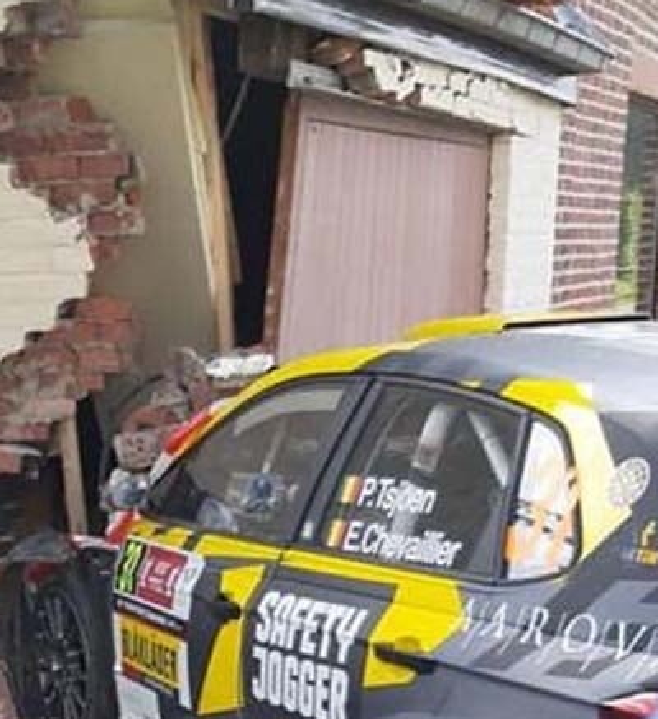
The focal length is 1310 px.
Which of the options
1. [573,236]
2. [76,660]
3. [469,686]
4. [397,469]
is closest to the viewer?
[469,686]

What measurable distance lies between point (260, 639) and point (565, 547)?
960 mm

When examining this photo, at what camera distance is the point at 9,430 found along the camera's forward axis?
499 centimetres

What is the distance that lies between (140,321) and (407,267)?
1.32 m

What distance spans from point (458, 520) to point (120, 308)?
2208 mm

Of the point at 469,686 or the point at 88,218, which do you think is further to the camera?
the point at 88,218

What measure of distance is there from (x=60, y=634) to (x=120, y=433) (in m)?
0.79

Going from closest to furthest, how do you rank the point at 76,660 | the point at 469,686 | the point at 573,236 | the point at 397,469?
the point at 469,686, the point at 397,469, the point at 76,660, the point at 573,236

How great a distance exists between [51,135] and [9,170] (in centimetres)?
21

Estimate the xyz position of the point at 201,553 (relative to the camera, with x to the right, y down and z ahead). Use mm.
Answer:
(-365, 555, 3718)

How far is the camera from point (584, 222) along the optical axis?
7685mm

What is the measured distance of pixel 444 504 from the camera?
3060 millimetres

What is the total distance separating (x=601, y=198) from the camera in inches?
313

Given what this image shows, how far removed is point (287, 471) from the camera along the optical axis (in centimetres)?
365

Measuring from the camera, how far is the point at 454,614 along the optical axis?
2.84 m

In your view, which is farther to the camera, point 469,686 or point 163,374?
point 163,374

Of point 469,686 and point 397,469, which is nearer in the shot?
point 469,686

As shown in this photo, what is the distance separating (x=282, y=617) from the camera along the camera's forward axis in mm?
3277

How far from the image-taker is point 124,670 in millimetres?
4116

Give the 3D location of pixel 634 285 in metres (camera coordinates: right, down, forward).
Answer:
(2.06, -0.50, 9.04)

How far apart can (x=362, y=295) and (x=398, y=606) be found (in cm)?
275

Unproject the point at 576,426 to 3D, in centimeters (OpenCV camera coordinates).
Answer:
(52, 14, 280)

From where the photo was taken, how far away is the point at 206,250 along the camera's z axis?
197 inches
